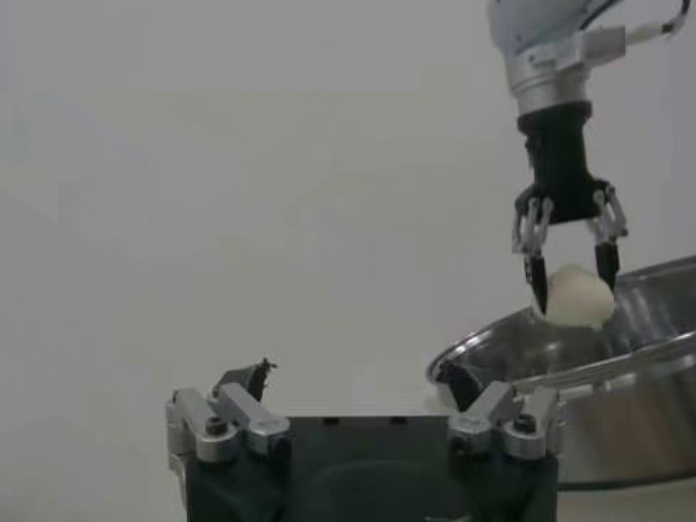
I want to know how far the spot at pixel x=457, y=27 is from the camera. Approx. 71.9 centimetres.
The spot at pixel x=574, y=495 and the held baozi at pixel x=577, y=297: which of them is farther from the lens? The held baozi at pixel x=577, y=297.
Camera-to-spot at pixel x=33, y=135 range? Approx. 62.2 centimetres.
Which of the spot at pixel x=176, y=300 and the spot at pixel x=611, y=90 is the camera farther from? The spot at pixel x=611, y=90.
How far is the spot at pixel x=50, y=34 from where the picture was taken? Approx. 62.0 centimetres.
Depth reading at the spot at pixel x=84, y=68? Approx. 63.0 centimetres.
